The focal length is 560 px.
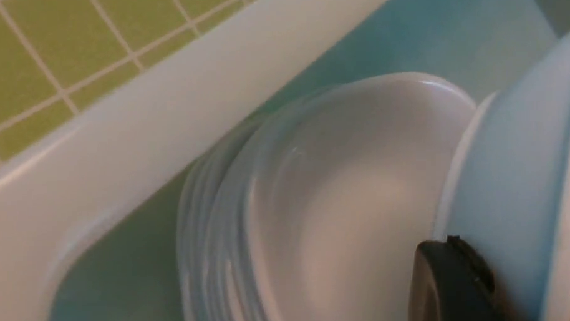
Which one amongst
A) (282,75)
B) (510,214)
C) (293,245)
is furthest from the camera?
(293,245)

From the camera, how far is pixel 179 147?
0.410 feet

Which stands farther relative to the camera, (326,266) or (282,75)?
(326,266)

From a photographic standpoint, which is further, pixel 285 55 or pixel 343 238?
pixel 343 238

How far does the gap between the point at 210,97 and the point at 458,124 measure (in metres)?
0.128

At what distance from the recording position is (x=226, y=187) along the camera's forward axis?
7.67 inches

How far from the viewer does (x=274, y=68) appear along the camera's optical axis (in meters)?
0.143

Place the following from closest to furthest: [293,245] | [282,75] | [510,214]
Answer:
[510,214] < [282,75] < [293,245]

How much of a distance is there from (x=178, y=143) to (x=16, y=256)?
0.132ft

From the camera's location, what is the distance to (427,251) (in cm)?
11.3

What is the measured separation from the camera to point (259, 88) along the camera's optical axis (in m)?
0.139

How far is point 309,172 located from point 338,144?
16 millimetres

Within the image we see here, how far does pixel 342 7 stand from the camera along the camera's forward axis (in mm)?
161

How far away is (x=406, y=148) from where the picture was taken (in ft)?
0.739

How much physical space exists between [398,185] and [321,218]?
0.038 meters

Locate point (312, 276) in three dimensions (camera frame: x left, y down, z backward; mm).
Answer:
(-10, 42, -206)

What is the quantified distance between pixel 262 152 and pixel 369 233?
0.059 m

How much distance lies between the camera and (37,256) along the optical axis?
0.105m

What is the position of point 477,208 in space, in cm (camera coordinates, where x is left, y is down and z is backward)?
(-3.8, 0.9, -11.3)

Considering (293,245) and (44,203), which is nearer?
(44,203)

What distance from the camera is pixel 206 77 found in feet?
0.435

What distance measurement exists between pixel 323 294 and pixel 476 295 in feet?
0.384

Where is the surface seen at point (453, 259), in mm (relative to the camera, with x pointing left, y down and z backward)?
(-31, 18, -108)
